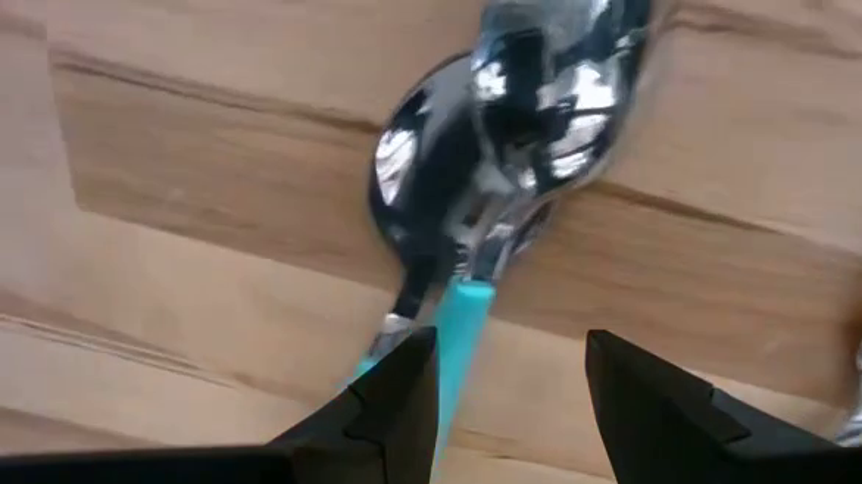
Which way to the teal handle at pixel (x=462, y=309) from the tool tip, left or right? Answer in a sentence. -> Compared with the jaws, the teal handle at pixel (x=462, y=309) is off to the left.
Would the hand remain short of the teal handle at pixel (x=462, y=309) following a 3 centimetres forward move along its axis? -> no
